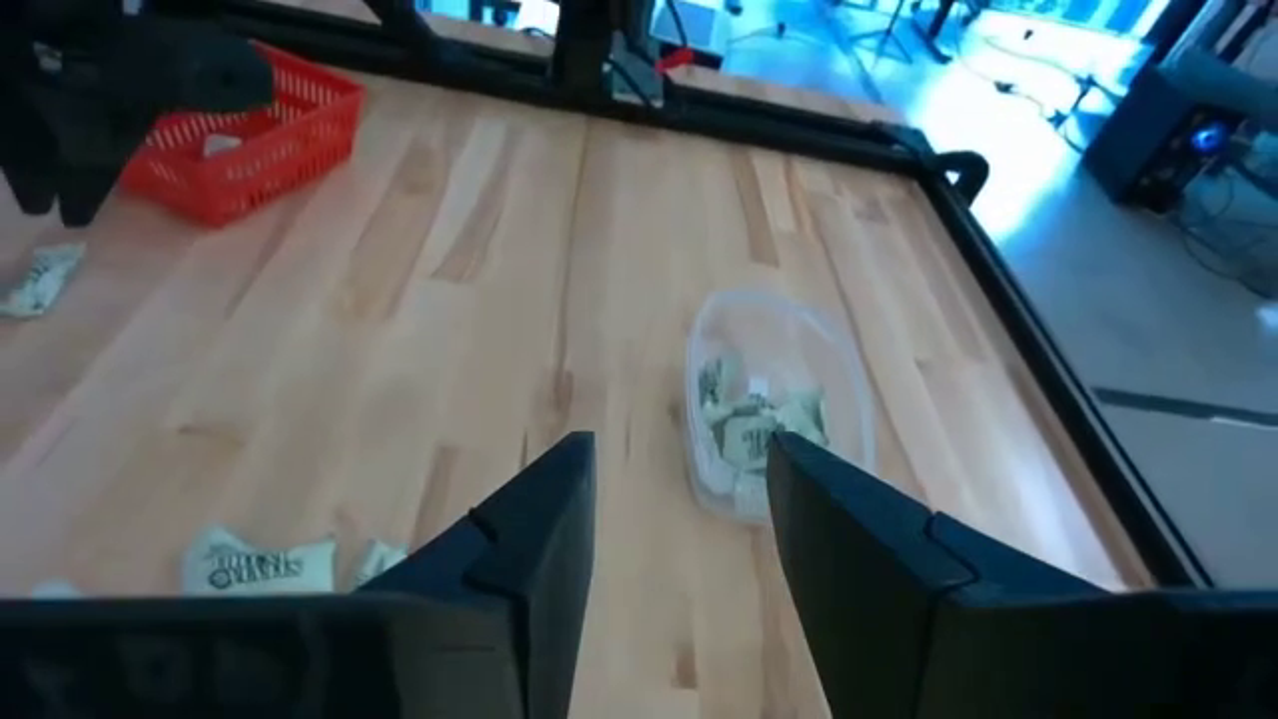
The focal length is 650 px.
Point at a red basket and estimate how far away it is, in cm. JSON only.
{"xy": [294, 136], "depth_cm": 43.4}
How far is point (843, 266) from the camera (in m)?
0.531
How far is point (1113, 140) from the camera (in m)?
3.079
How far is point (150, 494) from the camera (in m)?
0.285
